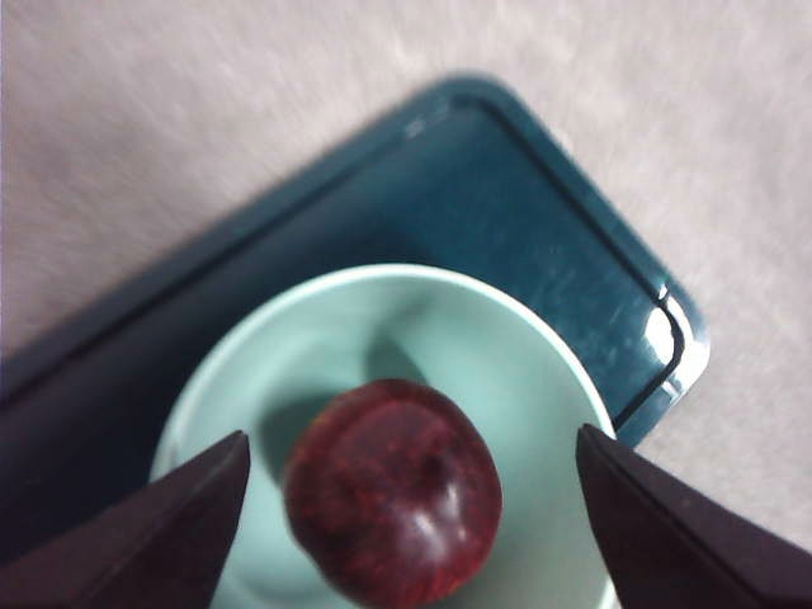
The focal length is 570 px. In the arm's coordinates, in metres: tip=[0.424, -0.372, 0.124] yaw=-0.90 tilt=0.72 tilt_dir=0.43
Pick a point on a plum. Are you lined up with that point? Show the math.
Plum: at (391, 492)
Spot straight below the gripper: (396, 455)
Error right in the picture ≈ -0.001 m
Error up in the picture ≈ -0.009 m
Picture right, in the arm's axes = (cos(yaw), sin(yaw)) = (cos(-0.90), sin(-0.90)) = (0.622, -0.783)
Picture up, in the arm's axes = (-sin(yaw), cos(yaw)) = (0.783, 0.622)
Move = error right × picture right + error up × picture up = -0.001 × (0.622, -0.783) + (-0.009) × (0.783, 0.622) = (-0.008, -0.005) m
Target = tip + move = (0.424, -0.372) + (-0.008, -0.005) = (0.416, -0.377) m
Distance to move = √((-0.008)² + (-0.005)²) = 0.009 m
Lined up (within 0.02 m)? 0.009 < 0.02, so yes
